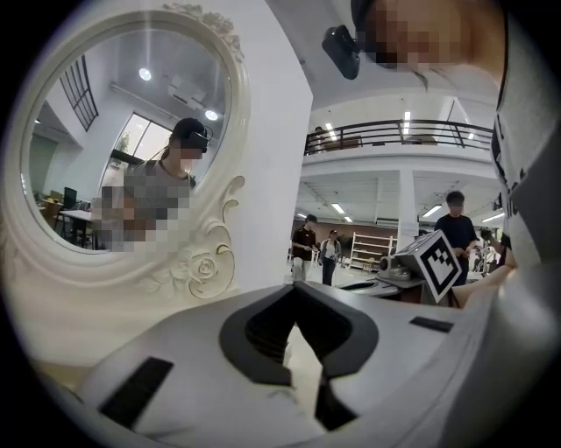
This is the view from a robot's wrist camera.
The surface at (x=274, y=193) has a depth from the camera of 0.482 m.
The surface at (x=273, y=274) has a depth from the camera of 0.516 m.
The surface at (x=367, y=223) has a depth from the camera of 3.883 m.
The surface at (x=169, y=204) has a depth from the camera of 0.196 m.
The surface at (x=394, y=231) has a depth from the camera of 3.506 m.
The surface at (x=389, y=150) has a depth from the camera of 1.655 m.
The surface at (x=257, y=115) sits 0.362 m from the camera.
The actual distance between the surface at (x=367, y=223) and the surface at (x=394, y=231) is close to 0.901 m.
